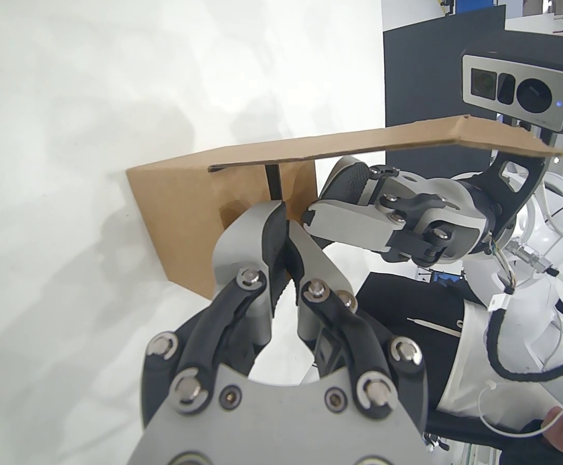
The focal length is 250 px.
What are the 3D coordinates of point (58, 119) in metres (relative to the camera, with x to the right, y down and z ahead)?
(-0.115, -0.058, 0.119)

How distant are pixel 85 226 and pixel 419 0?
4777mm

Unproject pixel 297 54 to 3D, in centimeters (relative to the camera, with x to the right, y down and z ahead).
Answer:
(1.7, -19.0, 25.5)

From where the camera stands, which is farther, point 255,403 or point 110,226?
point 110,226

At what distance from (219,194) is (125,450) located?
197 millimetres

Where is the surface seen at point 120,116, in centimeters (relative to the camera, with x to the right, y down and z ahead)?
(-9.6, -6.8, 14.1)

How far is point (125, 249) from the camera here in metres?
0.153

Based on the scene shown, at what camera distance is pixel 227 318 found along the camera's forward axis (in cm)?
7.5

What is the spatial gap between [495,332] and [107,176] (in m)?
0.277

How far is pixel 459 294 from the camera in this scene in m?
0.721

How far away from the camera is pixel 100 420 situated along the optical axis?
0.152 metres

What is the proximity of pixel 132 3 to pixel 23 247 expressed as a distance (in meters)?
0.150

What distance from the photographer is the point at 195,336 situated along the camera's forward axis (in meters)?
0.070

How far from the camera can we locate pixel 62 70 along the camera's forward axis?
0.116m

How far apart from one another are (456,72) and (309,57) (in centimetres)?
83.3

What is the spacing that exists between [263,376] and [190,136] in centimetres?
26.6

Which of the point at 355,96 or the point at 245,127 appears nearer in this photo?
the point at 245,127

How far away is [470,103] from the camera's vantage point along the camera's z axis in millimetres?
148

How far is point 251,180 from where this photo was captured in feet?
0.402

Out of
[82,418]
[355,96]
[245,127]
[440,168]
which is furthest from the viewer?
[440,168]

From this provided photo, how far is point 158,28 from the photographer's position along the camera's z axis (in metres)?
0.148

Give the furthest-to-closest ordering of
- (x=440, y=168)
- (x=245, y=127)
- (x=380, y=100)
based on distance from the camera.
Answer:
(x=440, y=168), (x=380, y=100), (x=245, y=127)

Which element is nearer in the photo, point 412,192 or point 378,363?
point 378,363
